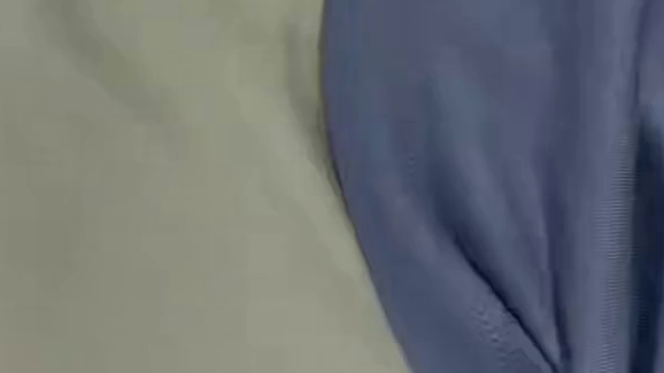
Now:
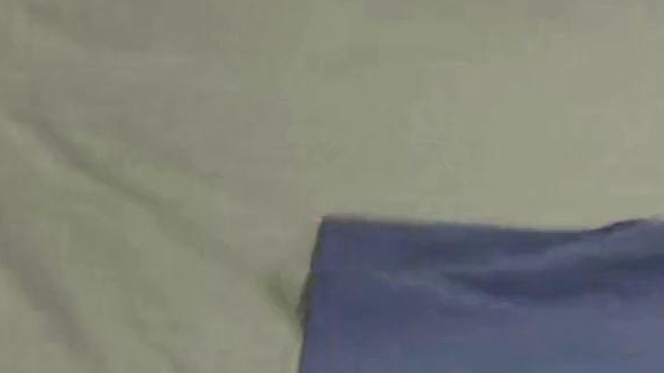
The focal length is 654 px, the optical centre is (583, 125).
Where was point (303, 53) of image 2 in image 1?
out of view
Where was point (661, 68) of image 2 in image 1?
out of view
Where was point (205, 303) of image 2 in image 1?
out of view
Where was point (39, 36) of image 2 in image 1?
out of view
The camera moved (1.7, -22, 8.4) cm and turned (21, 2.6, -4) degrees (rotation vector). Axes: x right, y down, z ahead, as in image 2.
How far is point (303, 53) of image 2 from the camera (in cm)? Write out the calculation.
Match in image 1: out of view, so can't triangulate
Depth: about 52.4 cm
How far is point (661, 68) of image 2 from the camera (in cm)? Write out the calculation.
Match in image 1: out of view, so can't triangulate
Depth: about 56.0 cm
